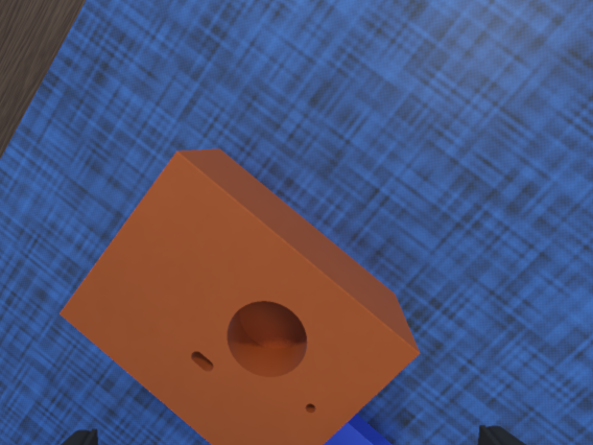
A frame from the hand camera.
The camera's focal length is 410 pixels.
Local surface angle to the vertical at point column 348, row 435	90 deg
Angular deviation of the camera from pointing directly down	12 deg
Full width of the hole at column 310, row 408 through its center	0.4 centimetres
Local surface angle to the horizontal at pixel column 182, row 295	0 deg
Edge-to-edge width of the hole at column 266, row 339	3.4 centimetres
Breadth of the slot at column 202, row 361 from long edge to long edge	0.5 centimetres
